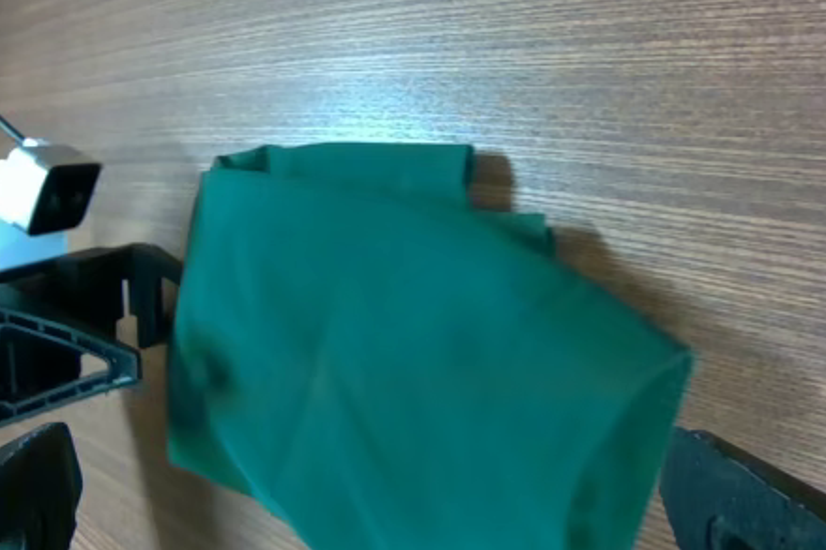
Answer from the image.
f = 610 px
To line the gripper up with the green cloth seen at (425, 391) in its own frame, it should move 16 millimeters right and 89 millimeters down.
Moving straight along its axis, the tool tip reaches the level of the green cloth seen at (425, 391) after 126 millimeters.
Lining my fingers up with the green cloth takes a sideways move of 16 millimeters right.
